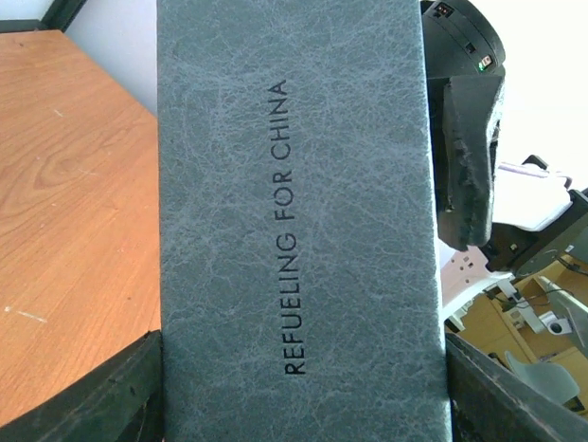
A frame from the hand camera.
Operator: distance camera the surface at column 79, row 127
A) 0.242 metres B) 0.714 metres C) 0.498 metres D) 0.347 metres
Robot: C
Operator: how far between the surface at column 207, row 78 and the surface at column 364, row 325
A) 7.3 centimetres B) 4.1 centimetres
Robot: A
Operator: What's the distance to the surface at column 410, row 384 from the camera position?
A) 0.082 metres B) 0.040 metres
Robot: A
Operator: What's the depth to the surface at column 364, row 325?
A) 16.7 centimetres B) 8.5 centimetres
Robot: B
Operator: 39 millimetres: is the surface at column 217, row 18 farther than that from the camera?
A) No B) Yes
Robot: B
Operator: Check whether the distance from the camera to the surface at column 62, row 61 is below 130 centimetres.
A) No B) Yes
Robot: B
